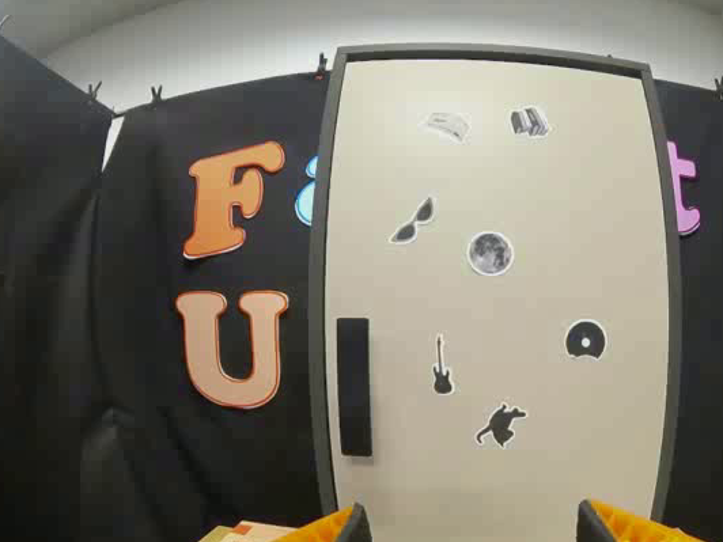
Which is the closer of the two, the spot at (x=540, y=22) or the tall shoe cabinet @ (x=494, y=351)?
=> It looks like the tall shoe cabinet @ (x=494, y=351) is nearer.
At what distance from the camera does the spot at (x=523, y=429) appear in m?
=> About 0.371 metres.
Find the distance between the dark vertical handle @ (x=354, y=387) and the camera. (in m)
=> Close to 0.382 metres.
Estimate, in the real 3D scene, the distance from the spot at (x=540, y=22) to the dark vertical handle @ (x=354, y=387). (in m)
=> ~1.355 metres
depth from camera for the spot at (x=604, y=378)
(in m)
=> The spot at (x=604, y=378) sits about 0.364 metres away.
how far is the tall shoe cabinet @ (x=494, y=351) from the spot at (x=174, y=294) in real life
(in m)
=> Best guess: 0.825 metres.
